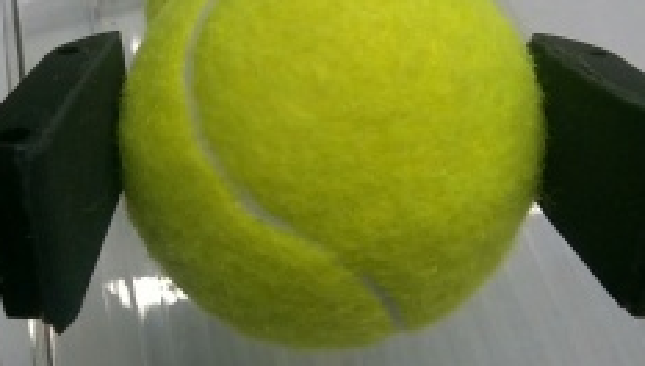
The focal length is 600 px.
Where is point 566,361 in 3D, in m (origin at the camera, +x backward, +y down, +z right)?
(-0.180, 0.050, 0.069)

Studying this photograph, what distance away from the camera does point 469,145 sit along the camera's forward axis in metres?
0.088

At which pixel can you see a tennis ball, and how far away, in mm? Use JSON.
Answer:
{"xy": [333, 134], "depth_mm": 84}

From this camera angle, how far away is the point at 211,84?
8.7 cm

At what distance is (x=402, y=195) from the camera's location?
0.085 meters

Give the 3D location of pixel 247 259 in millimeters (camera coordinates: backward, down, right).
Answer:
(-88, 11, -11)

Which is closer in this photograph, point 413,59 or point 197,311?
point 413,59

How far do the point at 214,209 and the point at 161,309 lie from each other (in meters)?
0.098

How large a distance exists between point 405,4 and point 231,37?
1.03 inches

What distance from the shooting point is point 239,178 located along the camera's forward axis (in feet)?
0.281

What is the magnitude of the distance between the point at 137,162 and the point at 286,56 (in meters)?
0.031

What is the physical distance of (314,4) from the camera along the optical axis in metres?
0.085

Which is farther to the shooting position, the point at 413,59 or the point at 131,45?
the point at 131,45

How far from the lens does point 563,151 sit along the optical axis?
100mm

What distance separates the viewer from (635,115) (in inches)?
3.32

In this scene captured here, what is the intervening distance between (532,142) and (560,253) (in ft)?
0.338

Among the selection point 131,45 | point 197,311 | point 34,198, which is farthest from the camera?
point 131,45

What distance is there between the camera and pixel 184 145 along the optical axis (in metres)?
0.088
